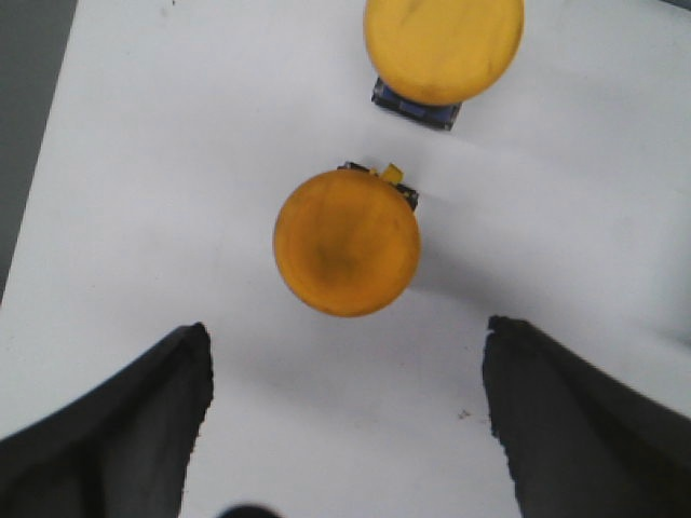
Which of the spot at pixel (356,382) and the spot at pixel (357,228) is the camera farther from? spot at pixel (356,382)
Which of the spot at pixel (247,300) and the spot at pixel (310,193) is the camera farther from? spot at pixel (247,300)
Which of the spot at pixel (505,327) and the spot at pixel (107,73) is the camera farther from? spot at pixel (107,73)
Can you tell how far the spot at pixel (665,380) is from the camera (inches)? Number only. 8.0
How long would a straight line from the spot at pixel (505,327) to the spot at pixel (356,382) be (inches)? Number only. 4.7
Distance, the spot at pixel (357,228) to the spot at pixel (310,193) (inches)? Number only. 0.6
